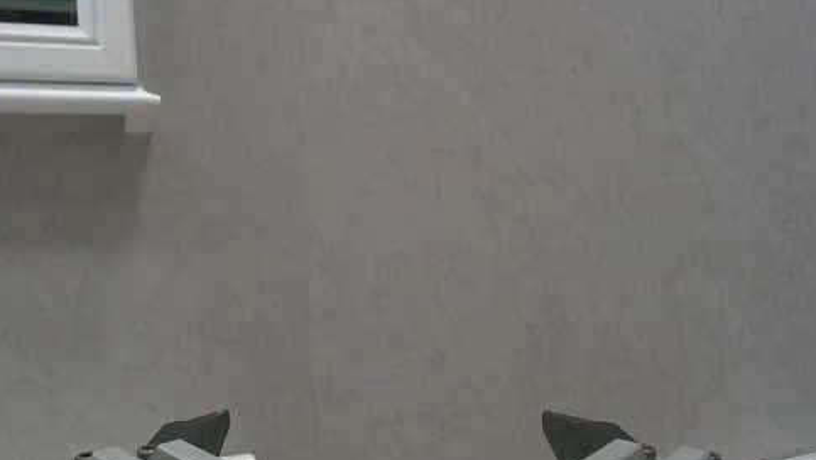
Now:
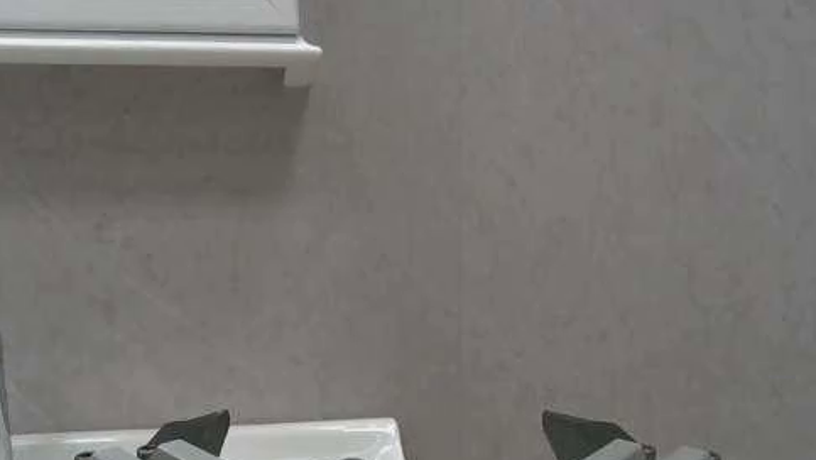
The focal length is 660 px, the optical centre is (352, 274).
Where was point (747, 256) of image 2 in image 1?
[560, 277]
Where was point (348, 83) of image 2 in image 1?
[190, 130]
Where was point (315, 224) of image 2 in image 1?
[162, 267]
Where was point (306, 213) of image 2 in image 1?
[153, 257]
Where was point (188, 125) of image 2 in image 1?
[24, 173]
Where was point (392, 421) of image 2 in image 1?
[250, 457]
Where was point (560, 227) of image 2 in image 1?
[397, 259]
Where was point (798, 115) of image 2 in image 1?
[591, 154]
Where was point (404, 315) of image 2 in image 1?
[256, 352]
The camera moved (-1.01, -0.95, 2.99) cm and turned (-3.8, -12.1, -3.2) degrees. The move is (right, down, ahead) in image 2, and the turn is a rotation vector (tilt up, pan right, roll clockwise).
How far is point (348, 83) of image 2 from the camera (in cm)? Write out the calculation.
Match in image 1: (190, 130)
Lens distortion: small
With the camera's turn undone = (190, 130) rotated by (3.8, 12.1, 3.2) degrees = (340, 83)
Parallax in x = 340 - 348 = -8 px, too small to triangulate
Estimated depth ≈ 69.2 cm
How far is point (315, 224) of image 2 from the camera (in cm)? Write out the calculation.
Match in image 1: (162, 267)
Lens distortion: small
With the camera's turn undone = (162, 267) rotated by (3.8, 12.1, 3.2) degrees = (308, 218)
Parallax in x = 308 - 315 = -7 px, too small to triangulate
Estimated depth ≈ 70.1 cm
